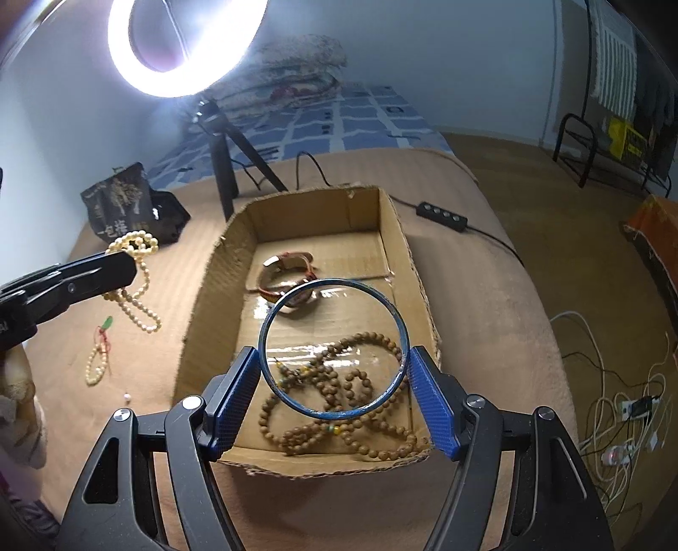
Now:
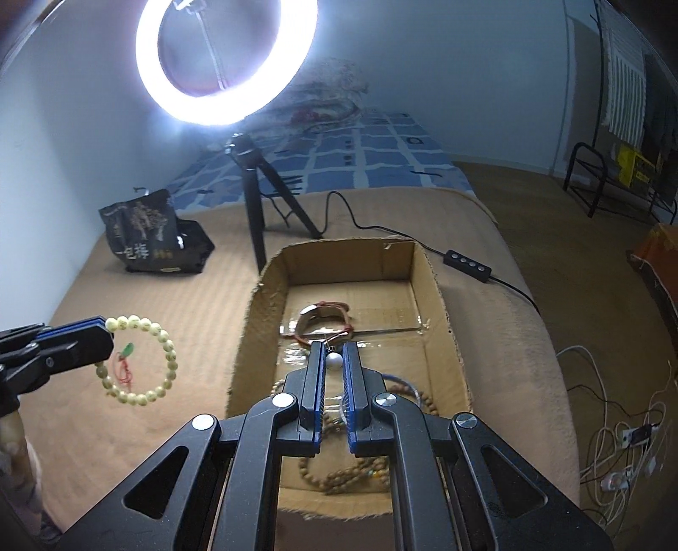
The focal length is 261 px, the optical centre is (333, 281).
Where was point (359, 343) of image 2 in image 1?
[323, 294]
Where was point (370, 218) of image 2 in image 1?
[341, 178]
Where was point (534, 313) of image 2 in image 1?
[516, 264]
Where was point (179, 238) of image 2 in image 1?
[154, 210]
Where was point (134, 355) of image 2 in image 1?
[113, 326]
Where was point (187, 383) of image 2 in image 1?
[158, 346]
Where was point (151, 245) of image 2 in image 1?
[129, 220]
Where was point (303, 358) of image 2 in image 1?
[267, 311]
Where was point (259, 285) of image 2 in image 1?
[222, 239]
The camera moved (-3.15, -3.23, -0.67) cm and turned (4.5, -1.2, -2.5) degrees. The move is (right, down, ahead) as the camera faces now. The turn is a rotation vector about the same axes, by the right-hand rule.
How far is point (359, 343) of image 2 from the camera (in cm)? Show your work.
Same point in image 1: (323, 294)
Lens distortion: small
Corrected for the turn = (323, 294) rotated by (-4.5, 1.2, 2.5) degrees = (327, 314)
Shift in x = 327 − 359 = -32 px
Pixels from centre = 327 − 333 = -6 px
Depth = (focal length × move right − pixels from centre × move ahead) / shift = (261 × (-3.15) − (-6) × (-0.67)) / (-32) = (-822.15 − 4.02) / (-32) = -826.17 / (-32) = 25.8 cm
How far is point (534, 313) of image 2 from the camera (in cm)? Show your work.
Same point in image 1: (516, 264)
Lens distortion: too large to triangulate
Depth by eye ≈ 26.3 cm
